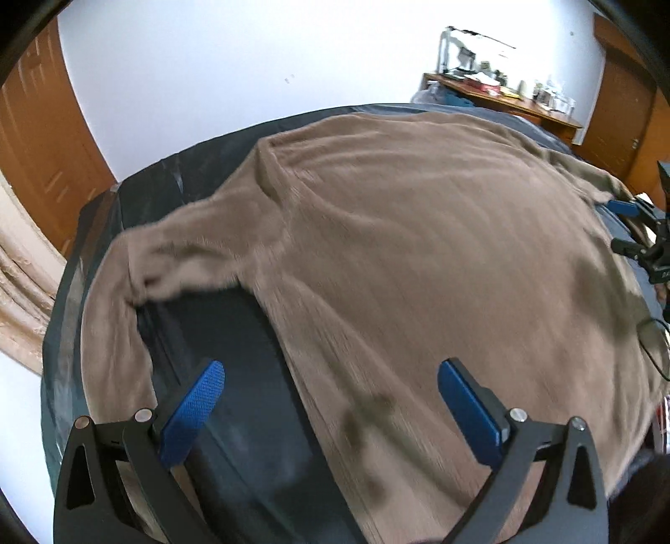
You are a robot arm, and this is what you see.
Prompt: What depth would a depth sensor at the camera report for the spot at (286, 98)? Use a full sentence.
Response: The spot at (286, 98) has a depth from the camera of 115.6 cm.

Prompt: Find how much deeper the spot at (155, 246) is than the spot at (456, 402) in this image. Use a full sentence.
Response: The depth gap between the spot at (456, 402) and the farther spot at (155, 246) is 9.3 cm.

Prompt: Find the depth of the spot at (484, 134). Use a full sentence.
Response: Along the camera's viewing axis, the spot at (484, 134) is 32.4 cm out.

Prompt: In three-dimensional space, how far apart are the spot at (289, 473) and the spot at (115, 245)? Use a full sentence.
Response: The straight-line distance between the spot at (289, 473) and the spot at (115, 245) is 21.7 cm.

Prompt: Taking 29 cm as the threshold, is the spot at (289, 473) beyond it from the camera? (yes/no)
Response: No.

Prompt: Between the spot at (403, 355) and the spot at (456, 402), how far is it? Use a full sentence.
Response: From the spot at (456, 402) to the spot at (403, 355) it is 7.6 cm.

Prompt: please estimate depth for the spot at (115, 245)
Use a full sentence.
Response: The distance between the lens and the spot at (115, 245) is 15.4 cm.

